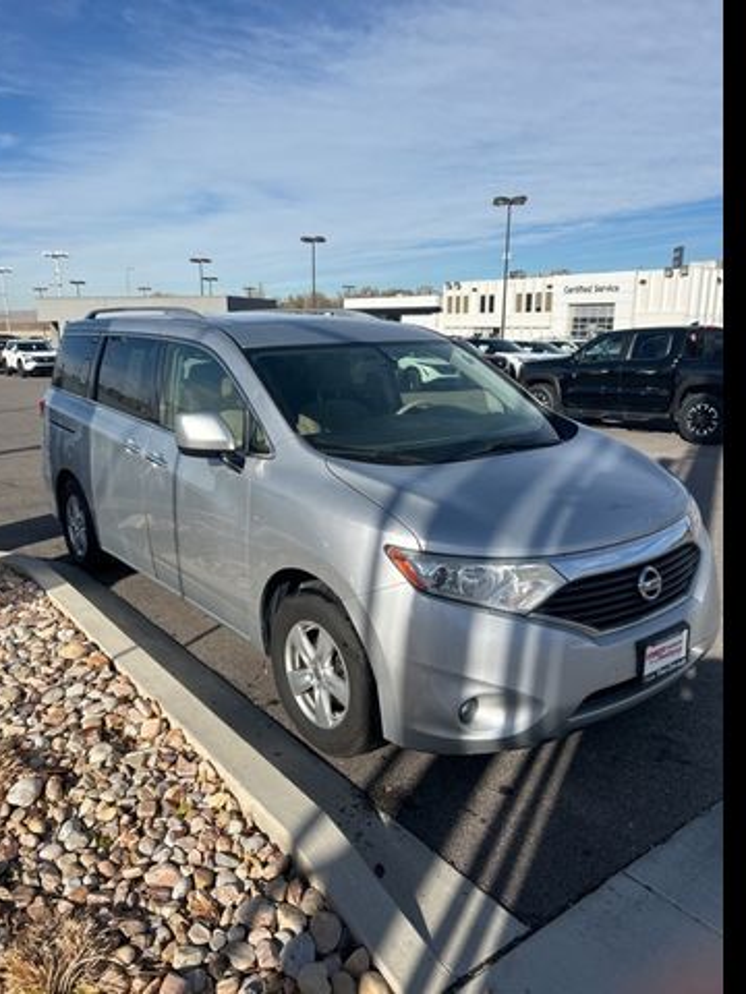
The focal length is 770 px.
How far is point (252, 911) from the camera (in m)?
2.27
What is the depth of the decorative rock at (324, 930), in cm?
218.6
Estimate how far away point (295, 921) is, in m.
2.23
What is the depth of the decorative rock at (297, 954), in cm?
212.3
